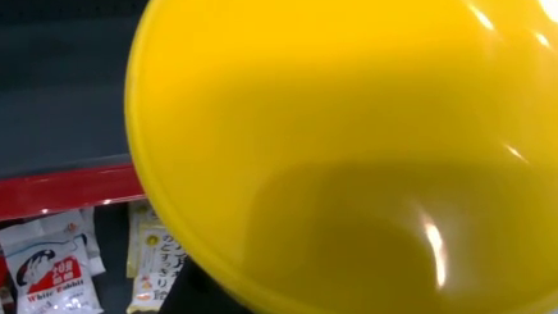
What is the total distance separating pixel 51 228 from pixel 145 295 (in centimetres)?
21.8

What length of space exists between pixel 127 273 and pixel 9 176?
409mm

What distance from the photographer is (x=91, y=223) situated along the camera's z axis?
797 mm

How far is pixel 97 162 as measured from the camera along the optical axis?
16.31 inches

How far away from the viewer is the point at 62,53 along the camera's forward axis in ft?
1.793

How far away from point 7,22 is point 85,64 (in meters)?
0.162

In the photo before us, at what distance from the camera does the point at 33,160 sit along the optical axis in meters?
0.416

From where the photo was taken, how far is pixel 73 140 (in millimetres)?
435

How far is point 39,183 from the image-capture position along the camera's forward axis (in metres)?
0.401

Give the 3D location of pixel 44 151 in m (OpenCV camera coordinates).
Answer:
(-0.232, -0.004, 0.424)

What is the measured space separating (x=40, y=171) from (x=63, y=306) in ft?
1.332

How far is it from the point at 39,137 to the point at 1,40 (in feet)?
0.706

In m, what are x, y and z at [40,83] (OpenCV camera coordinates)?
(-0.276, -0.083, 0.501)

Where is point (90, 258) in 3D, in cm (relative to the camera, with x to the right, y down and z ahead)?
(-33.8, 18.3, 75.3)

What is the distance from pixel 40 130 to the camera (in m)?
0.446

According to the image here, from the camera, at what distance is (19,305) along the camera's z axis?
0.702 meters

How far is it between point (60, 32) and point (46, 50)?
4.3 centimetres

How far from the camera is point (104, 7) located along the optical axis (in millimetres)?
607
